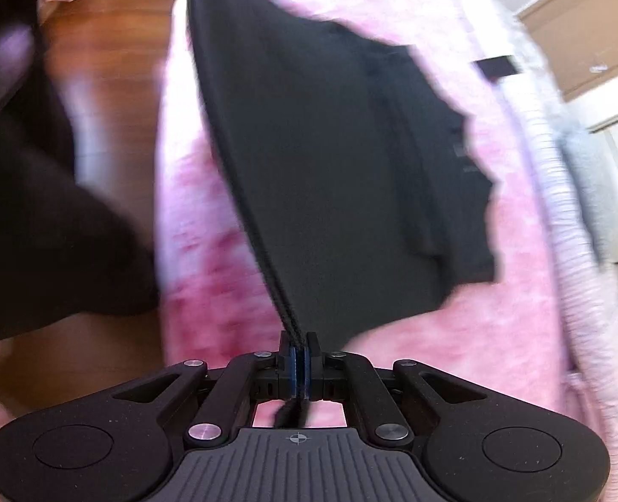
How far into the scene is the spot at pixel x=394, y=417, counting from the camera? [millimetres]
Estimated at 61 millimetres.
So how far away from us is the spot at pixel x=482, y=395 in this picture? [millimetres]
Depth: 67 millimetres.
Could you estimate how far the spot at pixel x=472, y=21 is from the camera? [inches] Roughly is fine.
Looks like 26 inches.
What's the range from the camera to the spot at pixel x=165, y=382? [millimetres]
77 millimetres or so.
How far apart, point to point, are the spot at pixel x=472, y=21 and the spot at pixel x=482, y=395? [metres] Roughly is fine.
About 1.02 metres, straight-line.
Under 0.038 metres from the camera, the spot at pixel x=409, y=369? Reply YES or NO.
NO.
